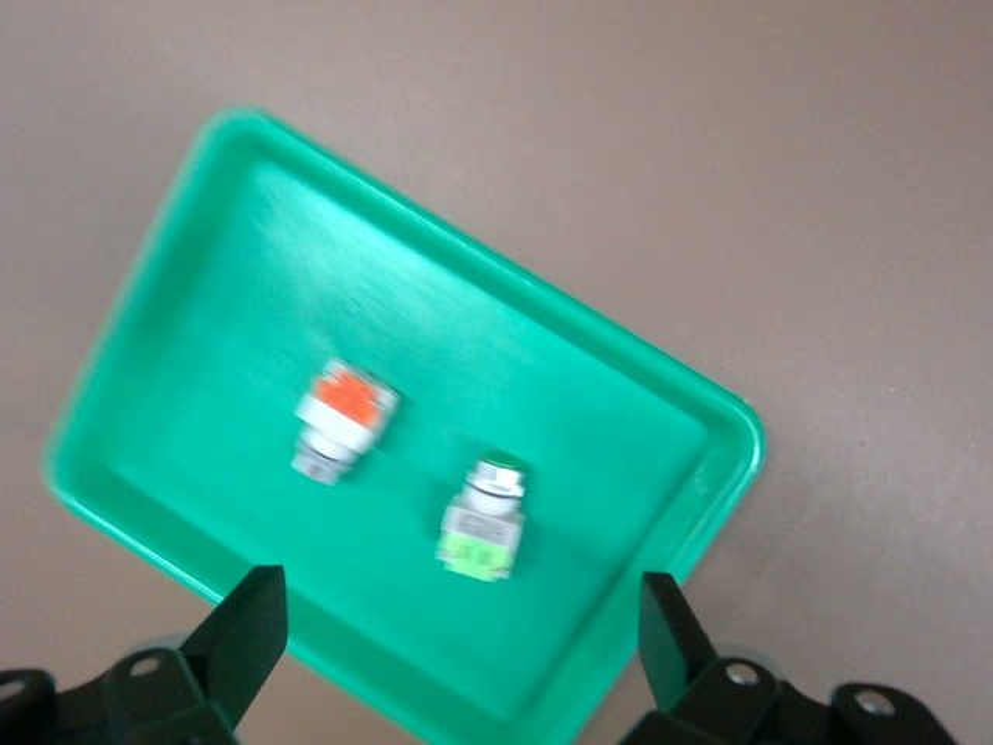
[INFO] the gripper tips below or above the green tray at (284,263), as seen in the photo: below
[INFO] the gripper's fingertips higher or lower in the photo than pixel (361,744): higher
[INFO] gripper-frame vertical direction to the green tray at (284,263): up
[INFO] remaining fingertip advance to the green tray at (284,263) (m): 0.182
